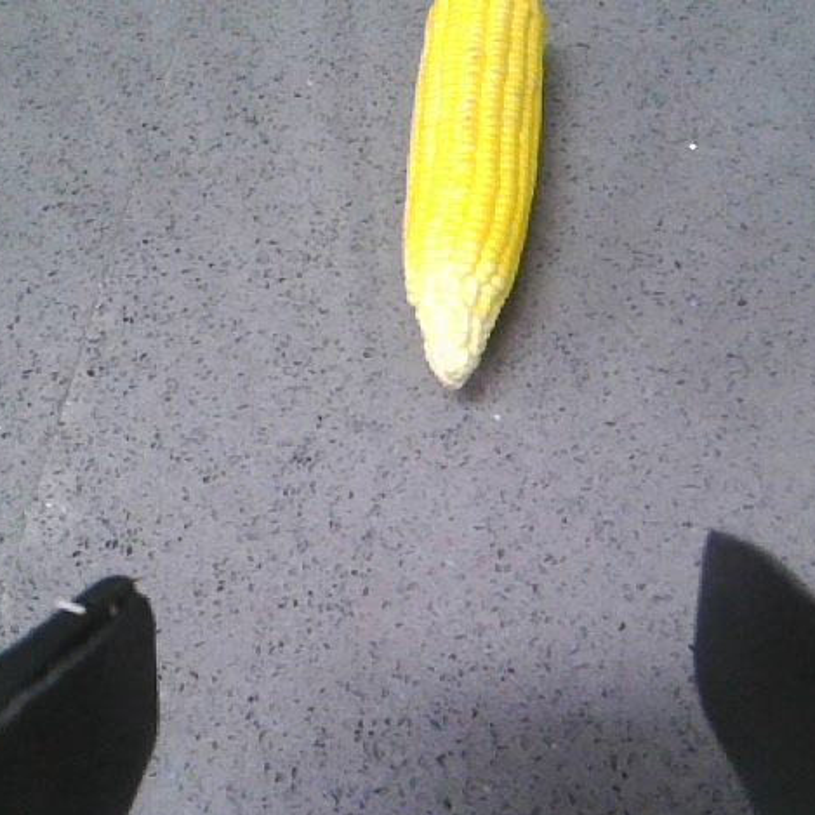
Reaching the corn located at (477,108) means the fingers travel 1.7 centimetres to the right, 6.0 centimetres up and 22.4 centimetres forward.
